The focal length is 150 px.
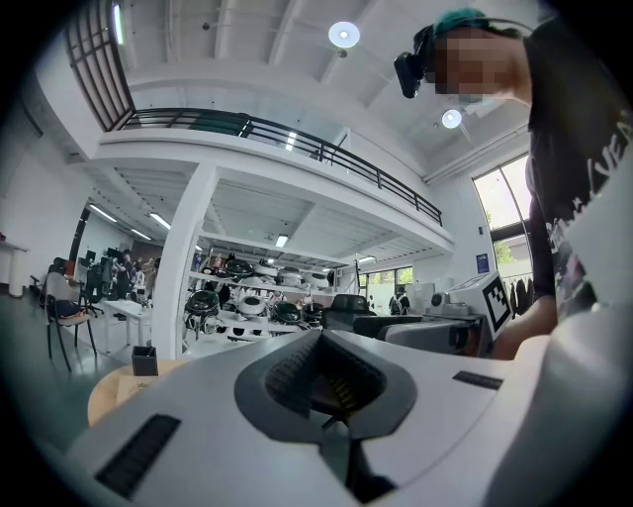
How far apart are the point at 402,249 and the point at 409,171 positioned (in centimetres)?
238.4

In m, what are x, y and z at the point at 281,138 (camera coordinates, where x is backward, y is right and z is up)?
(-2.130, -0.615, 1.962)

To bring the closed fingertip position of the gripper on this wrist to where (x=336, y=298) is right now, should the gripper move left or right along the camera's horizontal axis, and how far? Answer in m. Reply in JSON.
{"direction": "right", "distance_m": 0.180}

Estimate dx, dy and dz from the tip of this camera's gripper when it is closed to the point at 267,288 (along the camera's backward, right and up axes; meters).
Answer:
(-1.424, -0.545, -0.321)

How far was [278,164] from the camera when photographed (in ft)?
5.568

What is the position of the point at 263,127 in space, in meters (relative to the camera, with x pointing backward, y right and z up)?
(-2.033, -0.929, 2.175)

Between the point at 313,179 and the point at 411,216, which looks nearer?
the point at 313,179

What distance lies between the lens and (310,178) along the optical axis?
1840 millimetres

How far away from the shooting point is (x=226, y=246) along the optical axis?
6.105 ft

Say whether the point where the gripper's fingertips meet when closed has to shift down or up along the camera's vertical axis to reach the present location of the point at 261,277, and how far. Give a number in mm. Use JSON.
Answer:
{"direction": "down", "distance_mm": 210}

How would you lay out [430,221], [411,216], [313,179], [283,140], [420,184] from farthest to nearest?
[420,184] → [430,221] → [411,216] → [283,140] → [313,179]

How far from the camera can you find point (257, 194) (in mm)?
2346

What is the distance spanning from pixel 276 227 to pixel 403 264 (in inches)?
168.99

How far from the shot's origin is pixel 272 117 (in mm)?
3037

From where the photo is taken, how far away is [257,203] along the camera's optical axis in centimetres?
259.5

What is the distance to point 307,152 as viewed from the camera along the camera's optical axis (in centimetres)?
227.0

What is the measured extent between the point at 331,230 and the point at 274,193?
158.0 cm

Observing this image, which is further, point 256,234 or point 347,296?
point 256,234

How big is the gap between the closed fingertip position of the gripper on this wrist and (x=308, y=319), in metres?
1.873

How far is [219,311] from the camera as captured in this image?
146.6cm

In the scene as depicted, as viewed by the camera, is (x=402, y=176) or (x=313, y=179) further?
(x=402, y=176)

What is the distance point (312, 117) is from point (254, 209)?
2826mm

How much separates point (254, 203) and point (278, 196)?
22.03 inches

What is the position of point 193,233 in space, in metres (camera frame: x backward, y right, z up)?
(-1.290, -1.296, 0.214)

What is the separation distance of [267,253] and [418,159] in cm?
501.8

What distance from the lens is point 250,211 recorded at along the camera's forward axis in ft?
9.386

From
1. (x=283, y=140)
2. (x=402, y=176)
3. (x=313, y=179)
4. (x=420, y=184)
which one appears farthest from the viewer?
(x=420, y=184)
